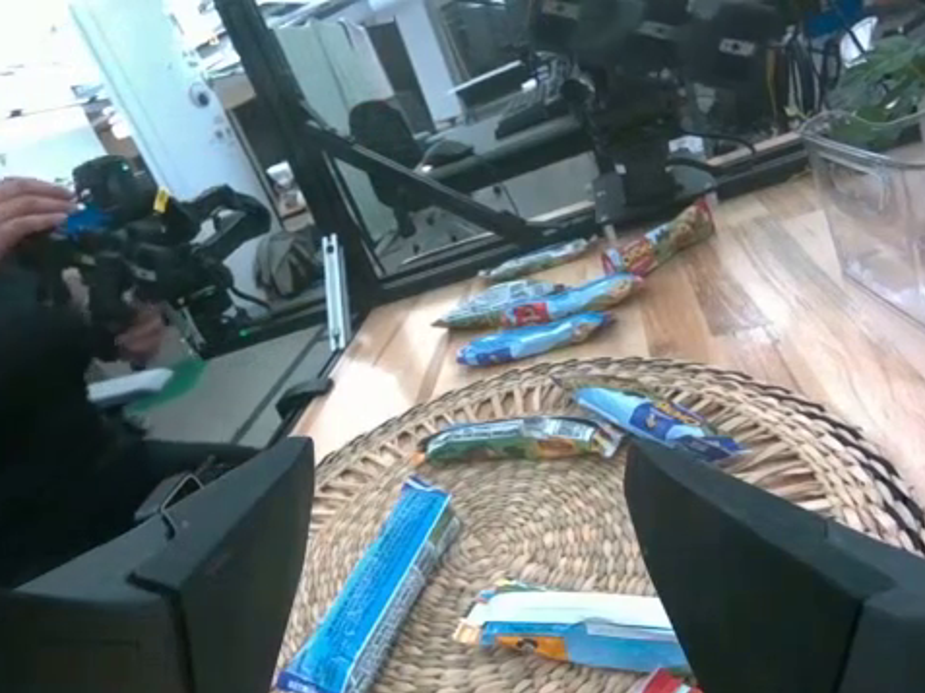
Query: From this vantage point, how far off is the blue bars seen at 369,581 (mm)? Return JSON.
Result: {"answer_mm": 306}
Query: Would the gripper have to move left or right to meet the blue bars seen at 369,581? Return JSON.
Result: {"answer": "left"}
